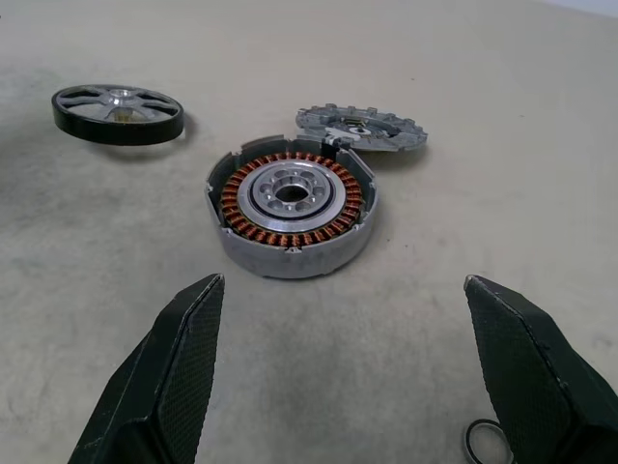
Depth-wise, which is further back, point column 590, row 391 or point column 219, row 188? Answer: Point column 219, row 188.
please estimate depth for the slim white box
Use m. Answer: Not in the image.
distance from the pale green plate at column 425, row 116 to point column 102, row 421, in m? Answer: Not in view.
